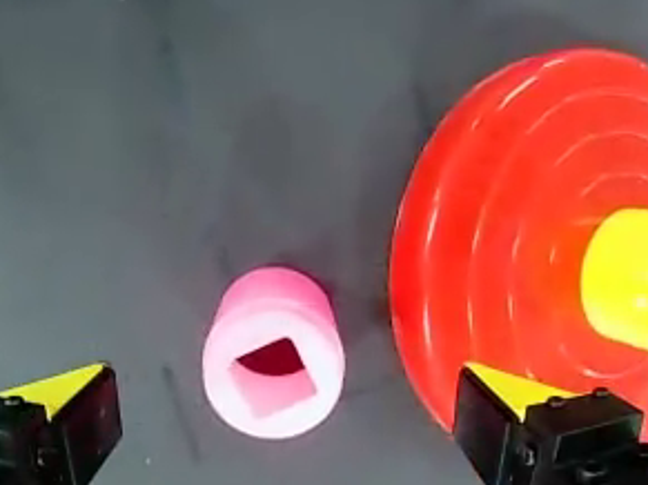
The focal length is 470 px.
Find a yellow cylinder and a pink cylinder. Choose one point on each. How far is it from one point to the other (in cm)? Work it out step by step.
Yellow cylinder: at (633, 261), depth ≈ 11.4 cm
Pink cylinder: at (272, 357), depth ≈ 11.6 cm
Gap in the image plane ≈ 10.8 cm
Depth gap = 11.6 − 11.4 = 0.2 cm
Straight-line distance = √(gap in the image plane² + depth gap²) = √(10.8² + 0.2²) = 10.8 cm
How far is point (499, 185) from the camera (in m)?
0.140
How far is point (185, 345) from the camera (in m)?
0.159
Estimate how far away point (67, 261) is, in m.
0.158
